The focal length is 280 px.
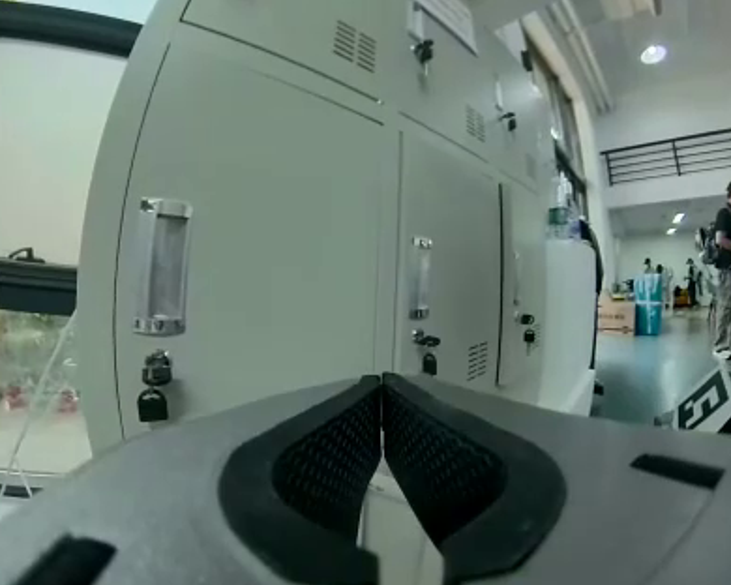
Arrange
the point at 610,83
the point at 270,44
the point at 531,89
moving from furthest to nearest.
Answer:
the point at 610,83
the point at 531,89
the point at 270,44

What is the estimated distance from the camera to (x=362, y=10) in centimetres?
27.8

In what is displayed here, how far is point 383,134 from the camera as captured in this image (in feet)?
1.048

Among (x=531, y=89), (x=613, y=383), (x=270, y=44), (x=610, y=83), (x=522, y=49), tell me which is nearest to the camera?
(x=270, y=44)

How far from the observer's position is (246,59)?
0.680 feet

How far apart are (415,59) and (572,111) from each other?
20.023 feet

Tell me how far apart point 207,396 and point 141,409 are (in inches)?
2.26

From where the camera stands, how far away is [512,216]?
1.812 feet

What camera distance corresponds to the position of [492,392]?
0.537 m

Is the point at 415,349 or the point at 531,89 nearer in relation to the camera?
the point at 415,349

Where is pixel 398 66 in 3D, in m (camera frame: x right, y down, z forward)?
(0.048, -0.324, 0.327)

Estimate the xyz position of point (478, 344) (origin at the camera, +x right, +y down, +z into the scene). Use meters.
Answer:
(0.198, 0.095, 0.487)

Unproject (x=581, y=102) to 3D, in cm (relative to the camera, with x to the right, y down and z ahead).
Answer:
(417.2, -342.4, 378.9)

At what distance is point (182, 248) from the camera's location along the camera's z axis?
206mm

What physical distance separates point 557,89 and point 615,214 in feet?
9.131

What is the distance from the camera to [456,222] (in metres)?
0.422

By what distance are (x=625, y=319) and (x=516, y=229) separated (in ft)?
14.138

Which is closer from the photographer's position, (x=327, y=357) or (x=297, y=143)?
(x=297, y=143)

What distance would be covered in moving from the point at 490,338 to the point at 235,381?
0.436 m

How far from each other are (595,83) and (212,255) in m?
6.631

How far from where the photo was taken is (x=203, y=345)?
225mm

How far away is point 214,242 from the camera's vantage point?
221 mm

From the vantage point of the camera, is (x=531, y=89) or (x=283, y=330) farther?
(x=531, y=89)
